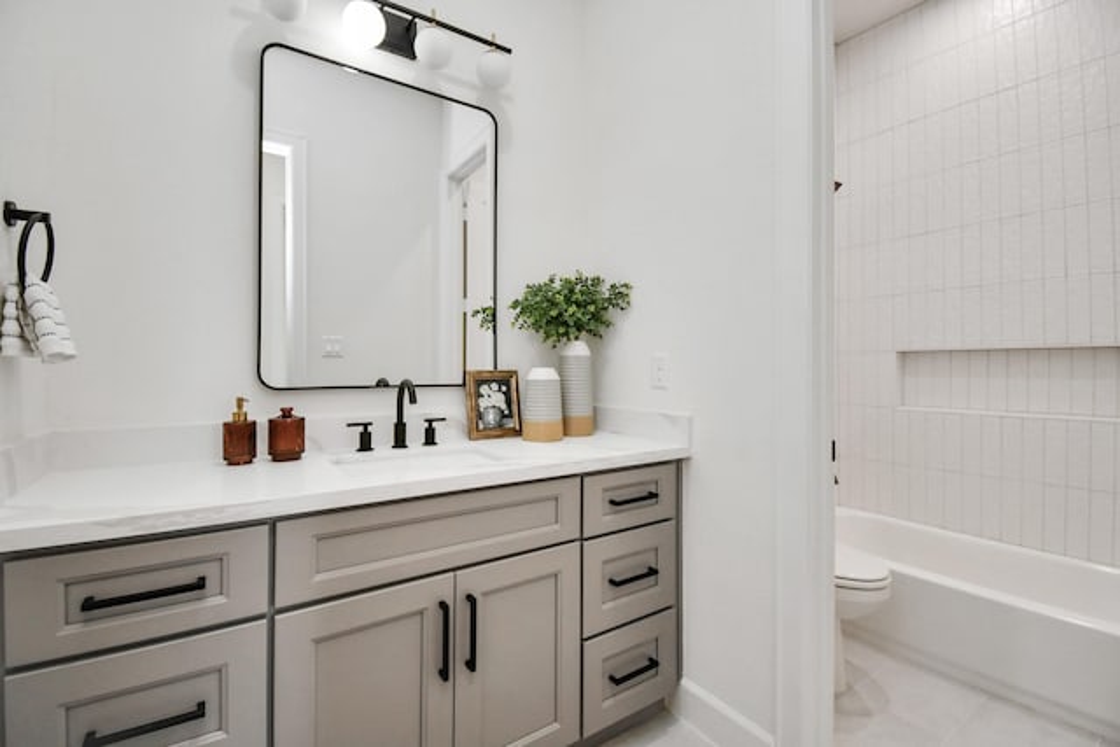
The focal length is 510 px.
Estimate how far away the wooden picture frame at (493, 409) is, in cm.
178.9
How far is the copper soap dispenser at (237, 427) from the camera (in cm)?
129.1
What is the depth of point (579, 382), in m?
1.822
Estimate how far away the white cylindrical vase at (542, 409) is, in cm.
172.9
